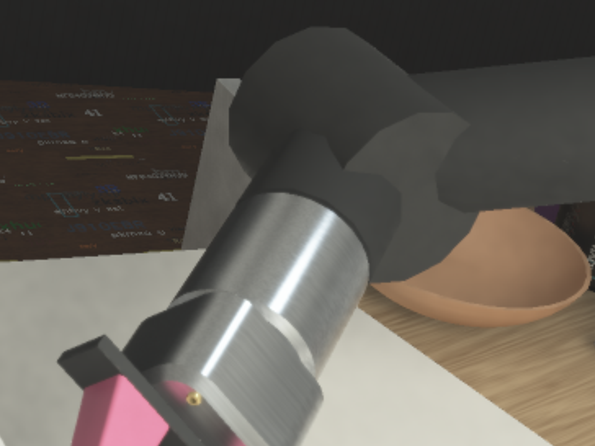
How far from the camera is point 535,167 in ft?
2.050

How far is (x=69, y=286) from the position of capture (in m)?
0.845

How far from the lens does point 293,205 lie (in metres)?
0.585

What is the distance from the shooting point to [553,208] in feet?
3.437

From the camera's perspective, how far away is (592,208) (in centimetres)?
95.3

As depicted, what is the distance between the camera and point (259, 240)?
1.867 feet

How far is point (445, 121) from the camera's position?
61.8cm

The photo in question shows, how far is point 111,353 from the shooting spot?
1.666 feet
